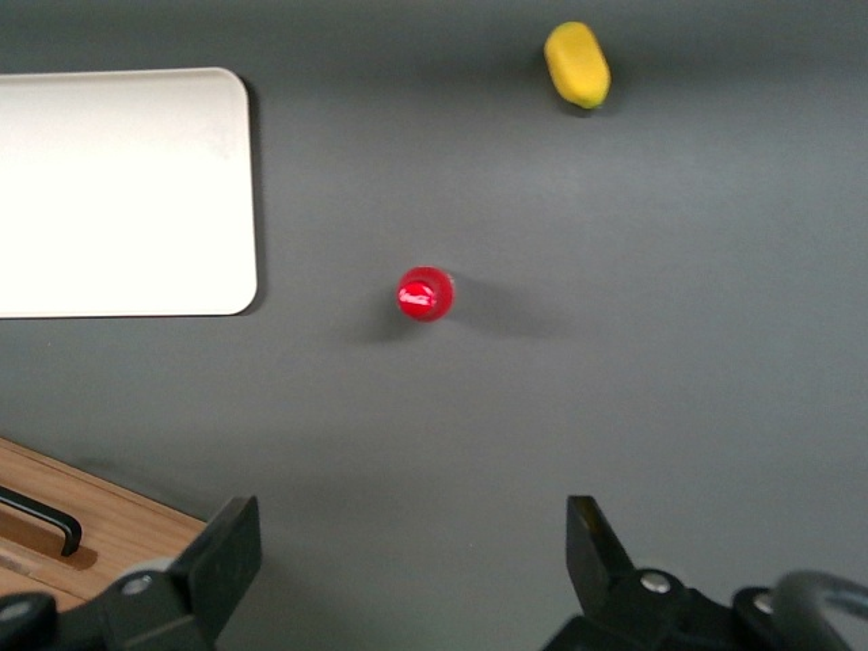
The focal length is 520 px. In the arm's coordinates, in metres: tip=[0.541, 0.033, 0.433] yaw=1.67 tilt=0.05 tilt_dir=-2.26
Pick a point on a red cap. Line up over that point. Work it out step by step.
Red cap: at (423, 293)
Going straight down, the gripper lands at: (448, 338)
Gap right in the picture ≈ -0.019 m
Gap up in the picture ≈ 0.053 m
Picture right, in the arm's axes = (cos(yaw), sin(yaw)) = (cos(1.67), sin(1.67)) = (-0.099, 0.995)
Picture up, in the arm's axes = (-sin(yaw), cos(yaw)) = (-0.995, -0.099)
Move = gap right × picture right + gap up × picture up = -0.019 × (-0.099, 0.995) + 0.053 × (-0.995, -0.099) = (-0.051, -0.024) m
Goal = tip + move = (0.541, 0.033) + (-0.051, -0.024) = (0.490, 0.009) m
Length of the move = √((-0.051)² + (-0.024)²) = 0.056 m
Lined up before the move (within 0.02 m)? 0.056 ≥ 0.02, so no
